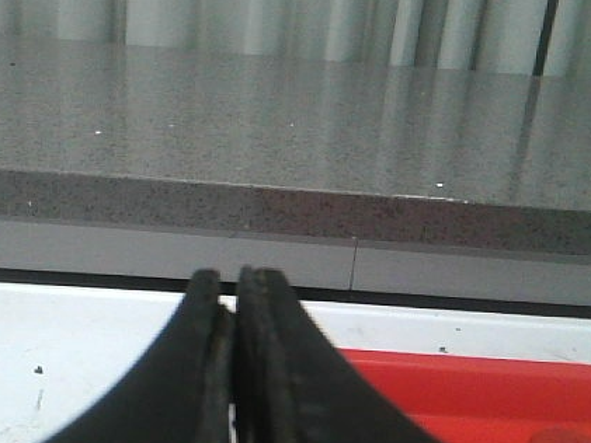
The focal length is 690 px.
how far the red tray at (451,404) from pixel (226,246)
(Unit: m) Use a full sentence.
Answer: The vector from the red tray at (451,404) to pixel (226,246) has a length of 0.204 m.
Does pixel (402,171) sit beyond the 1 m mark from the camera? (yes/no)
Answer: No
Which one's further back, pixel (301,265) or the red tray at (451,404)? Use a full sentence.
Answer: Looking at pixel (301,265) and the red tray at (451,404), the one further back is pixel (301,265).
